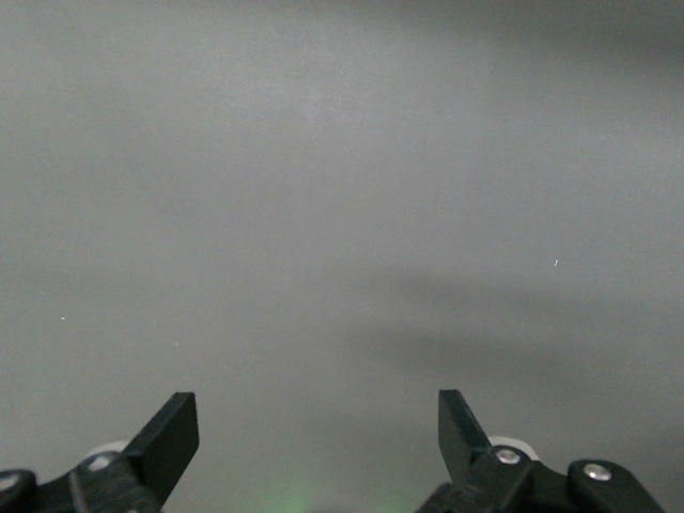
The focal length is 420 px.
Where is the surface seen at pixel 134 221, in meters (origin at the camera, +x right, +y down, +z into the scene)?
(-0.303, -0.056, 0.591)

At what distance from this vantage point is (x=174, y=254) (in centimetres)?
59.5

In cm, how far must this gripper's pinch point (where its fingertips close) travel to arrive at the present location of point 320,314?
42.7

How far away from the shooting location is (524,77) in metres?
0.494

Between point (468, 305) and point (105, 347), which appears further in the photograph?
point (105, 347)

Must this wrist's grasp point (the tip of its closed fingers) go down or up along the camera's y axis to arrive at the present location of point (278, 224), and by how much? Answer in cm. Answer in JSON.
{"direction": "up", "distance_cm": 11.2}

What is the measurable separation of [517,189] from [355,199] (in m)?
0.207

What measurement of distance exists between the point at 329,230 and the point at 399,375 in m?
0.232

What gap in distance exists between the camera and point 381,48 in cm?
50.5

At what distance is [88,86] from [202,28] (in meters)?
0.179

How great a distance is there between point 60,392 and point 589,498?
0.795 m

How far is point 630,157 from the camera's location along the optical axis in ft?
1.640

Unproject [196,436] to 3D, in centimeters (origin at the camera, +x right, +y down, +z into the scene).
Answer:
(-5.5, 6.5, 15.2)

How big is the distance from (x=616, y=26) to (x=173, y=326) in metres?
0.693

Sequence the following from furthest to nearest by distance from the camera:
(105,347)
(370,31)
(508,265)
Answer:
(105,347) > (508,265) > (370,31)

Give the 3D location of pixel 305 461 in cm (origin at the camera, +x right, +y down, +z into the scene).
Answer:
(-6.3, 31.4, 64.6)

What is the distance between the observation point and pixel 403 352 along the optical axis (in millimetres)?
588

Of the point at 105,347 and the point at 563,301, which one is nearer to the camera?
the point at 563,301

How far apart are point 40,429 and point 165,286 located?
1.172 feet

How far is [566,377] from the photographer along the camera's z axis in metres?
0.569

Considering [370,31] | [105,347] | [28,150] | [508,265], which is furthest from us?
[105,347]

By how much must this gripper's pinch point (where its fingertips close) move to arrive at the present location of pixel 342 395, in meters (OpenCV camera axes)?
(0.006, 0.138, 0.450)

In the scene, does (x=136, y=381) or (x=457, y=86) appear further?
(x=136, y=381)

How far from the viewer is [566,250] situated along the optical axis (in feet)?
1.747

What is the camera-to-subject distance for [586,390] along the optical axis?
0.571 metres

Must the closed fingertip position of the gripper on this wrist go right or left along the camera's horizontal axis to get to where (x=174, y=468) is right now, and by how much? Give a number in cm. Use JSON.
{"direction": "left", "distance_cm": 4.4}

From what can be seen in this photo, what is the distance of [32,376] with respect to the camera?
0.668m
